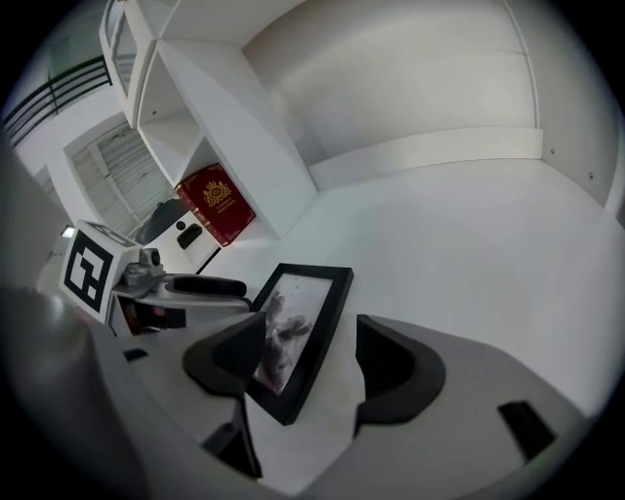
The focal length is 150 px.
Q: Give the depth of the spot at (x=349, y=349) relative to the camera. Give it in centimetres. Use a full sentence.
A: The estimated depth of the spot at (x=349, y=349) from the camera is 10.4 centimetres.
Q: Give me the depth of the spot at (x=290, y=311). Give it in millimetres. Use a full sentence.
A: The spot at (x=290, y=311) has a depth from the camera of 150 millimetres.
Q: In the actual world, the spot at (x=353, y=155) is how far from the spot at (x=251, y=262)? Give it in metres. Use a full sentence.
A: In the real scene, the spot at (x=353, y=155) and the spot at (x=251, y=262) are separated by 0.353 metres, point to point.
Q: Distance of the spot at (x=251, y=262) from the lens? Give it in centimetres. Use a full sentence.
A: The z-distance from the camera to the spot at (x=251, y=262) is 28.4 centimetres.
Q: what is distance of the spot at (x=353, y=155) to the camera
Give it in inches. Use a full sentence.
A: Measured from the camera, the spot at (x=353, y=155) is 13.3 inches away.
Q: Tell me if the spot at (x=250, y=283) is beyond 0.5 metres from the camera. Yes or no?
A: no
